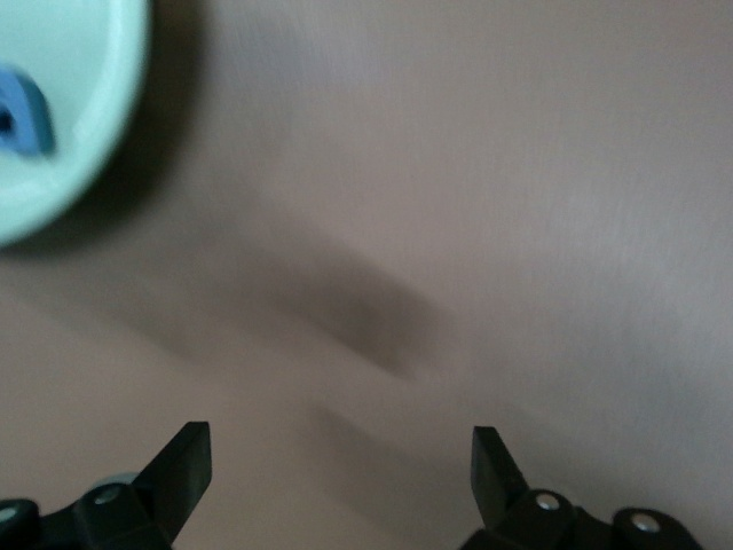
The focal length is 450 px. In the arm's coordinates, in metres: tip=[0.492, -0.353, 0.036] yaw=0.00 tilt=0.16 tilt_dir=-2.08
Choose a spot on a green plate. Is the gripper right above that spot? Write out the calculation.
Green plate: at (83, 48)
Going straight down, the gripper lands at: (355, 392)
Gap right in the picture ≈ -0.102 m
Gap up in the picture ≈ 0.149 m
Picture right, in the arm's axes = (cos(yaw), sin(yaw)) = (cos(0.00), sin(0.00)) = (1.000, 0.000)
Picture up, in the arm's axes = (-sin(yaw), cos(yaw)) = (0.000, 1.000)
Move = gap right × picture right + gap up × picture up = -0.102 × (1.000, 0.000) + 0.149 × (0.000, 1.000) = (-0.102, 0.149) m
New position = tip + move = (0.492, -0.353) + (-0.102, 0.149) = (0.390, -0.204) m
Distance to move = √((-0.102)² + 0.149²) = 0.181 m
Lined up (within 0.02 m)? 0.181 ≥ 0.02, so no
